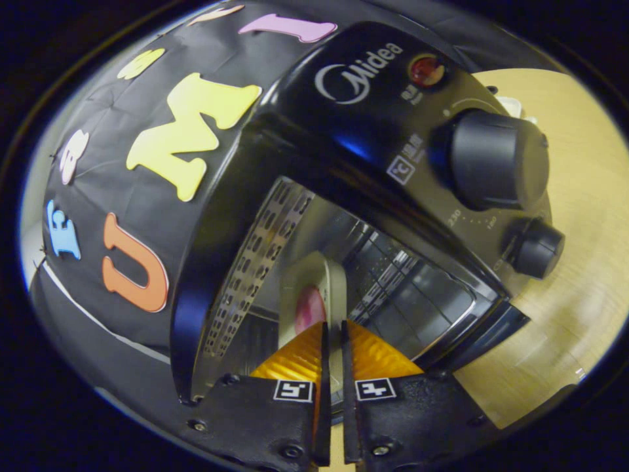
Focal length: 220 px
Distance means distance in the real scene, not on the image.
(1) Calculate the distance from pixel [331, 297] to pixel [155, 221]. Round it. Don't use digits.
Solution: Twenty-one inches
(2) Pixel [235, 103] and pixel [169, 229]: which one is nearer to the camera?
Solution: Pixel [235, 103]
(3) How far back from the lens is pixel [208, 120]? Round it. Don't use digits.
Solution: Fifteen inches
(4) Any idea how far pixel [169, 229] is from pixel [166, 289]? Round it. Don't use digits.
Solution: Eight inches
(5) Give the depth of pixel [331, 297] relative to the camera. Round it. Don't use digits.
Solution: Five inches
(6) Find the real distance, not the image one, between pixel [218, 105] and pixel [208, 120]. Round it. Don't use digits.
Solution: Two inches
